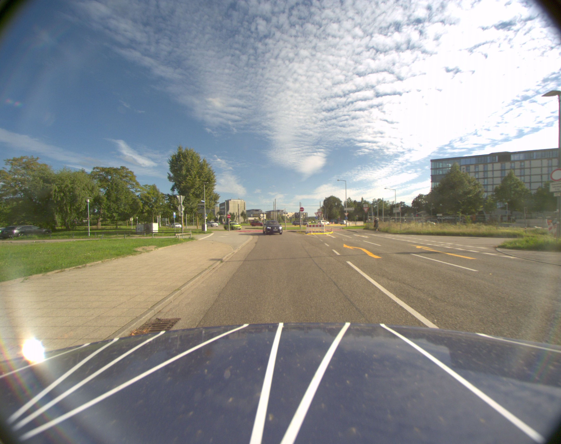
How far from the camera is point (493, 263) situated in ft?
22.7

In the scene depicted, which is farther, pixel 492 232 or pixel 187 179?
pixel 187 179

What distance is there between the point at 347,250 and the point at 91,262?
10852mm

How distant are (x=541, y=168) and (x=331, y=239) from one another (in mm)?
118936

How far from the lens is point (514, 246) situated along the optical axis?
33.6 feet

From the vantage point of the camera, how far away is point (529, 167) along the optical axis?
79416mm

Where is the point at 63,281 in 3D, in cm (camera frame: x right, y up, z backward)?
(-603, -157, -545)

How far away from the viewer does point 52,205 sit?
3112cm

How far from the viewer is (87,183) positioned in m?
32.7

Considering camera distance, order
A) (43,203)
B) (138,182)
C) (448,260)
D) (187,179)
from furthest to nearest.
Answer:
1. (138,182)
2. (43,203)
3. (187,179)
4. (448,260)

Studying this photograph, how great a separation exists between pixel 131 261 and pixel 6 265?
340 cm

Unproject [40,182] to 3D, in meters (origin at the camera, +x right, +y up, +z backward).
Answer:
(-36.54, 6.30, -29.81)

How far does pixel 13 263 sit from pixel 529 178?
13300 centimetres

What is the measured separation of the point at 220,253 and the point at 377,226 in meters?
20.2

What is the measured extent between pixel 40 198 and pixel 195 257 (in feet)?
128

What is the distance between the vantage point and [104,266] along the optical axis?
7.19 metres

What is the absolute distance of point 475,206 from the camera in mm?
46521

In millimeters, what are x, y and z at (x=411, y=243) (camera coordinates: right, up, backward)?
(8885, -1337, -13472)

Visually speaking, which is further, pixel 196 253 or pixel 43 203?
pixel 43 203

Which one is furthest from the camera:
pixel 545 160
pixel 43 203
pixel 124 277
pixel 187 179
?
pixel 545 160

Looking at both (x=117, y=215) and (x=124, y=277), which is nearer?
(x=124, y=277)

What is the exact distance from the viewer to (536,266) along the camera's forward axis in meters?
6.50

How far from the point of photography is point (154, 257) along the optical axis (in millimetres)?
8991
